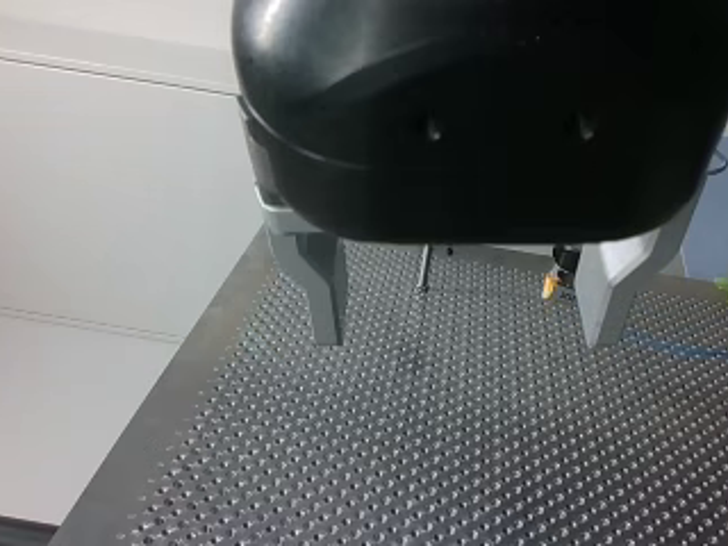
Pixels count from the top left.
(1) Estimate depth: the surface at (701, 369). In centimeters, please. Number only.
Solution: 83.4
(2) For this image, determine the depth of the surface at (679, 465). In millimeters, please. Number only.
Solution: 683
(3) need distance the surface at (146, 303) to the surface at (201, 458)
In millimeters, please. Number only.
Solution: 1264
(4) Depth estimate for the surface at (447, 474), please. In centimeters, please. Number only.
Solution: 64.6
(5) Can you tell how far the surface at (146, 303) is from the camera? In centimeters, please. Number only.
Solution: 183.3
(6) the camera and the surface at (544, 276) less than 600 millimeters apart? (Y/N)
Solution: N
